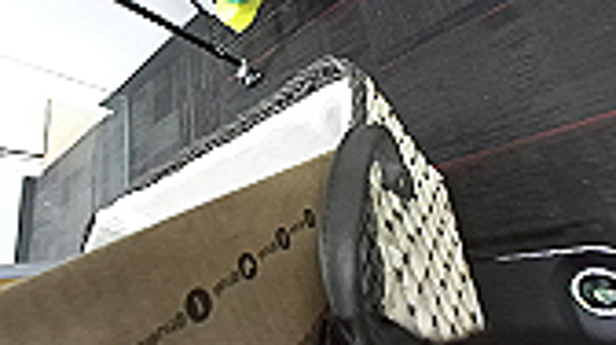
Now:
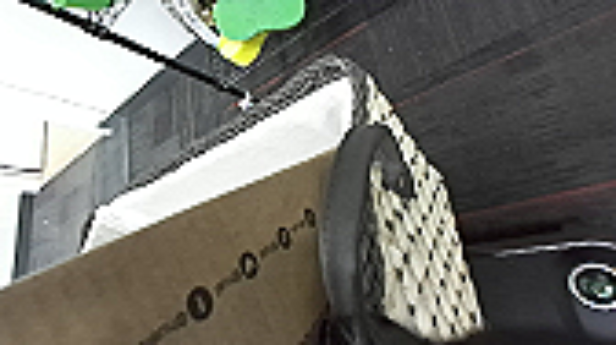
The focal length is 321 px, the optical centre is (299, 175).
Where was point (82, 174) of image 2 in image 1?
[83, 155]
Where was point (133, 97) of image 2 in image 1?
[134, 75]
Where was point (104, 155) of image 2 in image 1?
[105, 136]
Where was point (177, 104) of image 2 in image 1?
[177, 81]
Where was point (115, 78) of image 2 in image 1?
[117, 55]
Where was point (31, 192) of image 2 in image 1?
[34, 176]
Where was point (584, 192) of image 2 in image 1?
[557, 133]
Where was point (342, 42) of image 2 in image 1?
[335, 10]
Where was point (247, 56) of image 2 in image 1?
[243, 20]
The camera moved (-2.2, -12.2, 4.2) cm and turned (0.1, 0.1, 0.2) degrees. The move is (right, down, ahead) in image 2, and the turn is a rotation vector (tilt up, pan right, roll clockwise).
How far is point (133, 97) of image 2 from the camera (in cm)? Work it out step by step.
Same point in image 1: (134, 75)
Lens distortion: small
Corrected for the turn = (134, 75) rotated by (-0.1, -0.1, -0.2) degrees = (133, 76)
Shift in y = 76 - 97 = -21 px
Pixels from centre = 76 - 175 = -99 px
Depth = (focal length × move down - pixels from centre × move ahead) / shift = (321 × (-12.2) - (-99) × 4.2) / (-21) = (-3916.2 - (-415.8)) / (-21) = -3500.4 / (-21) = 166.7 cm
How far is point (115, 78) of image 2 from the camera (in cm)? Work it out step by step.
Same point in image 1: (117, 55)
Lens distortion: small
Corrected for the turn = (117, 55) rotated by (-0.1, -0.1, -0.2) degrees = (116, 56)
Shift in y = 56 - 78 = -22 px
Pixels from centre = 56 - 175 = -119 px
Depth = (focal length × move down - pixels from centre × move ahead) / shift = (321 × (-12.2) - (-119) × 4.2) / (-22) = (-3916.2 - (-499.8)) / (-22) = -3416.4 / (-22) = 155.3 cm
